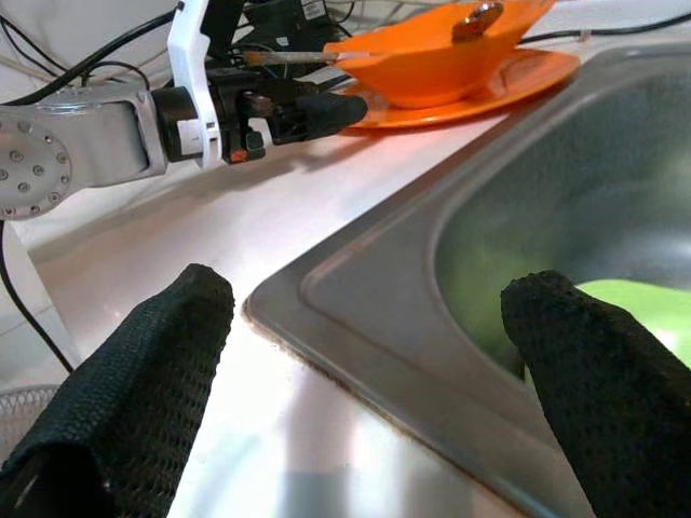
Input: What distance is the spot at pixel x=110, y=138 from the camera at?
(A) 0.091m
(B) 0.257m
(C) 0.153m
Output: B
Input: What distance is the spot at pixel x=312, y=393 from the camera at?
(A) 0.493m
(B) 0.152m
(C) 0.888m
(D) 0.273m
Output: B
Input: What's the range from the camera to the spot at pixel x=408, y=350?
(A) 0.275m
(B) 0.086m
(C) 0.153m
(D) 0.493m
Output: C
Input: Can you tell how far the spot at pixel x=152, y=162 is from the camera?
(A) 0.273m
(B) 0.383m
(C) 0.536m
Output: A
